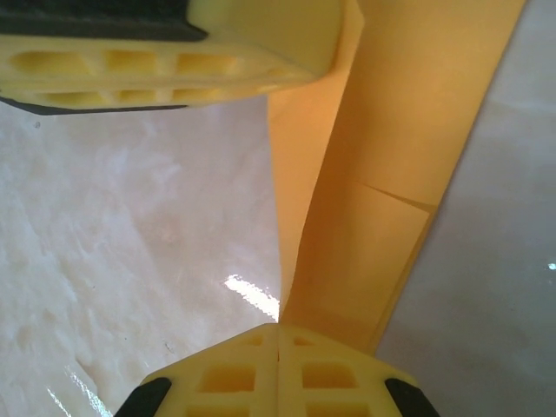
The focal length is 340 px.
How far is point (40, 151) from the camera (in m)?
0.176
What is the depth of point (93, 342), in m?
0.156
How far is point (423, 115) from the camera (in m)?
0.086
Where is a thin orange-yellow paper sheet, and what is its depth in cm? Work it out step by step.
Location: (366, 156)
Opposite edges: (269, 104), (448, 179)
Span in the image = sqrt((448 - 269)^2 + (179 - 104)^2) = 194 px
Actual span: about 5.4 cm
Distance from the camera = focal length * actual span / span in the image = 340 * 5.4 / 194 = 9.5 cm
